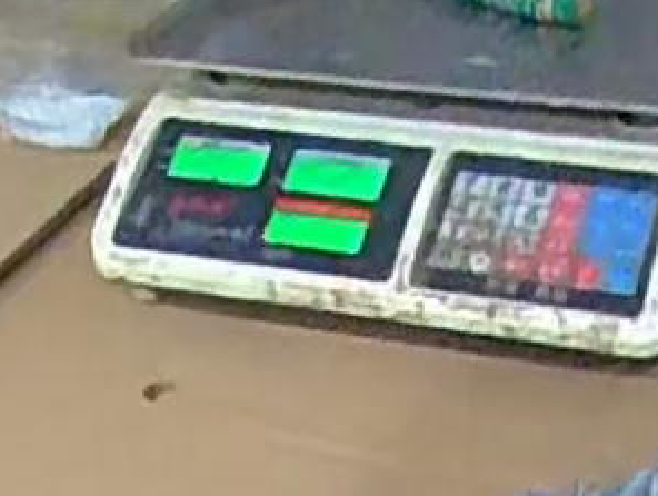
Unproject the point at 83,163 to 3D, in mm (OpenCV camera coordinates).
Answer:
(-161, -55, 1020)

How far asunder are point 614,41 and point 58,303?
346 mm

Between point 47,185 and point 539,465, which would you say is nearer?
point 539,465

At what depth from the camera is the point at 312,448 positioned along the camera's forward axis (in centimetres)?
76.0

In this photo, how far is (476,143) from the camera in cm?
82.0

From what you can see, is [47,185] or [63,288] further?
[47,185]

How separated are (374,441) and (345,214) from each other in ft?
0.423

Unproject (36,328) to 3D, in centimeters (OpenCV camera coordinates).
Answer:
(-15.5, 4.3, 82.3)

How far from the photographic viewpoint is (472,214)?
2.607ft

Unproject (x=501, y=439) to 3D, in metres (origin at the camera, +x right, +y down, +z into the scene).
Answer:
(0.087, 0.097, 0.764)

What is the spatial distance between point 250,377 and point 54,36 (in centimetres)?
35.0

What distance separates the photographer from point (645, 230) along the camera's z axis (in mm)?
757

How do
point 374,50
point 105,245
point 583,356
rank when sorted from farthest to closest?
1. point 374,50
2. point 105,245
3. point 583,356

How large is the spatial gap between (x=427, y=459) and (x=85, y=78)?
38.4cm

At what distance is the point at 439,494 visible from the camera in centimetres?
77.2

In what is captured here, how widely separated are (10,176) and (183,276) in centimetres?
22.1

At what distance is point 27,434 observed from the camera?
0.786 m

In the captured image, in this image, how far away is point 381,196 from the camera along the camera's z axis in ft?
2.691

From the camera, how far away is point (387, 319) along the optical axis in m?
0.789

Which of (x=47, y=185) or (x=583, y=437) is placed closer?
(x=583, y=437)

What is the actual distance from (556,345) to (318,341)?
12.5 centimetres

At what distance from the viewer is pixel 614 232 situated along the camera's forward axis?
76.8 cm

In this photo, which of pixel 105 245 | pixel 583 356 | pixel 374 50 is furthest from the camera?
pixel 374 50
